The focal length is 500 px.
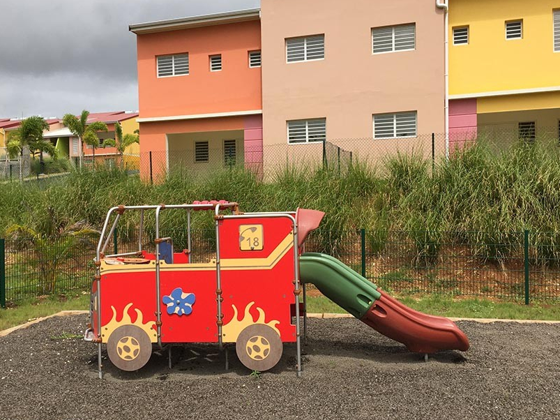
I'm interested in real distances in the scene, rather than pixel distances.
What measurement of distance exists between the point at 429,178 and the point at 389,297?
7835 millimetres

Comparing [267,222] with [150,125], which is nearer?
[267,222]

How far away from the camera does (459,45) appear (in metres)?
18.3

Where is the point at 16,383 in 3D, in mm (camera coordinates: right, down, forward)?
(-2787, 1832, 5258)

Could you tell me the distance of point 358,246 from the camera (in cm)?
1199

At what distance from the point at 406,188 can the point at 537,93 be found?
783cm

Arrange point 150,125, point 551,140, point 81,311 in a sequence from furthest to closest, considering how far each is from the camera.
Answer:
1. point 150,125
2. point 551,140
3. point 81,311

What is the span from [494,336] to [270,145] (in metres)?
14.0

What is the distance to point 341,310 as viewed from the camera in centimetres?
900

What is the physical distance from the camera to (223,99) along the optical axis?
21.0 meters

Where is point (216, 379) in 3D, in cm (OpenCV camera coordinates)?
(-68, 182, 537)

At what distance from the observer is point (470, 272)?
10.9 m

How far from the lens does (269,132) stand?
65.6ft

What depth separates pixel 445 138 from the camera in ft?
58.5

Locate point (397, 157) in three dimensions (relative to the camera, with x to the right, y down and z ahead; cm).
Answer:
(341, -153, 1460)

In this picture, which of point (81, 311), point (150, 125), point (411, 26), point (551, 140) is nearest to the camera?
point (81, 311)

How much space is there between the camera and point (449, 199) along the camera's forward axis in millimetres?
12117

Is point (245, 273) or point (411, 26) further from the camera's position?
point (411, 26)

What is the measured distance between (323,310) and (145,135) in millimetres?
15764

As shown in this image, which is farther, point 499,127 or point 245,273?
point 499,127

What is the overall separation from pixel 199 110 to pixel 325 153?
23.5 feet

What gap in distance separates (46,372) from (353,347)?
3.69 meters

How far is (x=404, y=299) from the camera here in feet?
32.8
